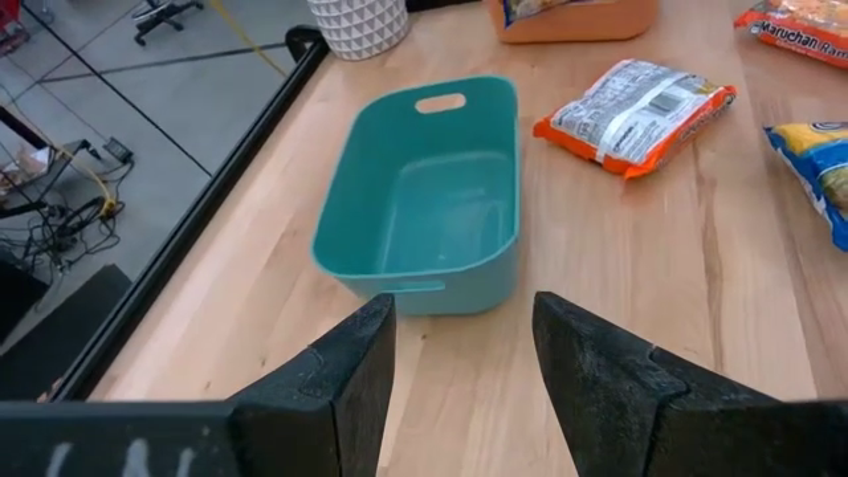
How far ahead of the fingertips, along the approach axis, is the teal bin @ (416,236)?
approx. 27.0cm
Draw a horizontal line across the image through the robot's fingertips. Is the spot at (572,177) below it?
no
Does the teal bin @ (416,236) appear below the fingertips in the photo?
no
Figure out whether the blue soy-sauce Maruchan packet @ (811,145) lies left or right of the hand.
right
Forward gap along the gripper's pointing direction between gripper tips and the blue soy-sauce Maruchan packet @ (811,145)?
approx. 19.8cm
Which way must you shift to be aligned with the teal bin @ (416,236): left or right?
left
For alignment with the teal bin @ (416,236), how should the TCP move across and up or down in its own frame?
left by 2.1cm, then down by 7.2cm
